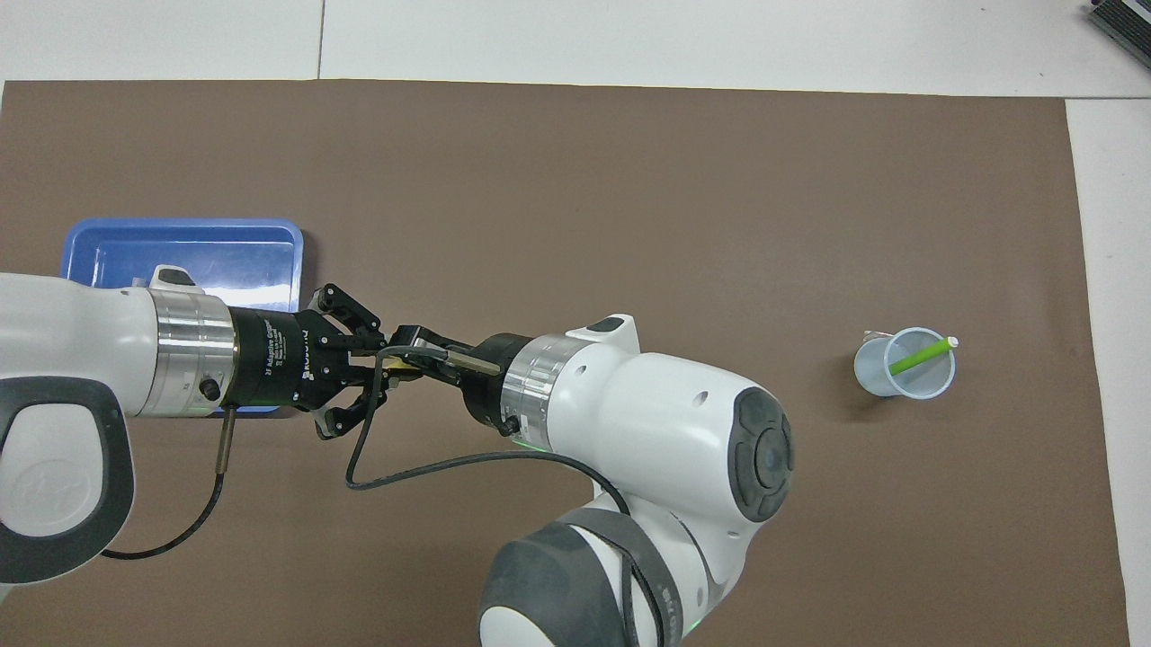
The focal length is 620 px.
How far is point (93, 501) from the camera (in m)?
0.345
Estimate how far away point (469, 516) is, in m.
0.845
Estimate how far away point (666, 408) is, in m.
0.339
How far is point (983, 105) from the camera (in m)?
0.936
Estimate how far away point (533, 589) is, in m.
0.317
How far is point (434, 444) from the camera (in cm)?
85.4
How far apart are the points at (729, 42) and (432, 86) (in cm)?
46.1
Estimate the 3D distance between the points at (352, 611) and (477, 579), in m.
0.170
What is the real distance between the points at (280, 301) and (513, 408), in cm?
59.7
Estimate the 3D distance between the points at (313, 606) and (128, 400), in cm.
54.4
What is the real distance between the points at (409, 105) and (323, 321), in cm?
52.2
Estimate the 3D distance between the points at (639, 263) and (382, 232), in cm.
37.8
